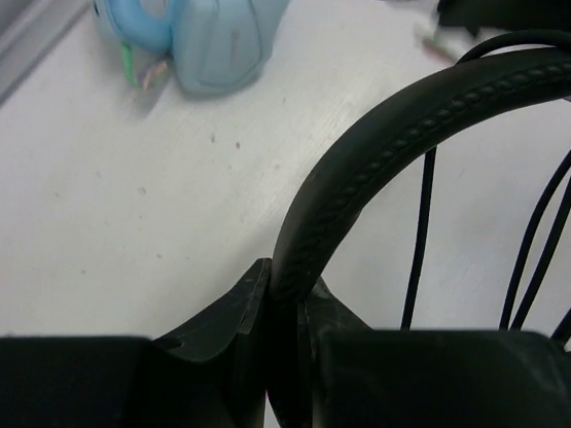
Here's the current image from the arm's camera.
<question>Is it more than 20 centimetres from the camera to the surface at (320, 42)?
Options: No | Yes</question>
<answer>Yes</answer>
